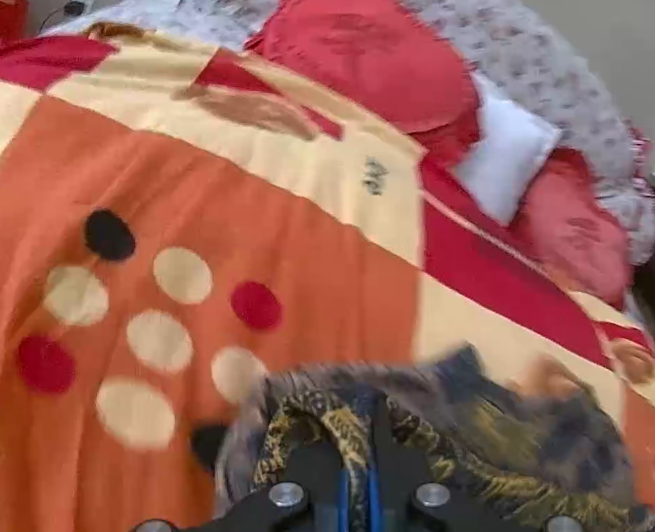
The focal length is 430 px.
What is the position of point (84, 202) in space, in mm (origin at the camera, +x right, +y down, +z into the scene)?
(-140, -39, 215)

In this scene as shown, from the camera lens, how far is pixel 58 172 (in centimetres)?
22.0

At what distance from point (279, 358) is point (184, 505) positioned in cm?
10.2

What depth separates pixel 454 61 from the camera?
63.7cm

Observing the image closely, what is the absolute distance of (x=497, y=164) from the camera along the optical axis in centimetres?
74.8

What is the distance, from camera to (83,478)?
148 mm

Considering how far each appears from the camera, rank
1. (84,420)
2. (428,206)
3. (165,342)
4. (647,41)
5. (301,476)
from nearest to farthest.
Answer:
1. (301,476)
2. (84,420)
3. (165,342)
4. (428,206)
5. (647,41)

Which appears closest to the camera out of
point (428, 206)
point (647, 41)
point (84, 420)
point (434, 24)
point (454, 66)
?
point (84, 420)

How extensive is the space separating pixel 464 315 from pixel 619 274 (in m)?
0.789

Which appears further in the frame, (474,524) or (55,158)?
(55,158)

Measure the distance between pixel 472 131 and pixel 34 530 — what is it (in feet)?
2.447

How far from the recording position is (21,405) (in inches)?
5.73

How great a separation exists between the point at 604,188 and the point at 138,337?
1129 millimetres

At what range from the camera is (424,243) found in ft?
1.157

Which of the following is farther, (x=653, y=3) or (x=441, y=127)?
(x=653, y=3)

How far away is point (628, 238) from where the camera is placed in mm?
893

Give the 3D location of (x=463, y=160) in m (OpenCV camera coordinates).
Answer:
(0.238, -0.190, 0.713)

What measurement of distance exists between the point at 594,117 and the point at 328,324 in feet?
3.140

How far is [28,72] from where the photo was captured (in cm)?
24.9

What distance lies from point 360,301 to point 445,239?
0.146 metres

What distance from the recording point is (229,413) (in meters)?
0.212

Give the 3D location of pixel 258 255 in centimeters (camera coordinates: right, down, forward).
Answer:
(-4.3, -0.7, 26.2)

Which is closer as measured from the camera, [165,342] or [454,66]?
[165,342]
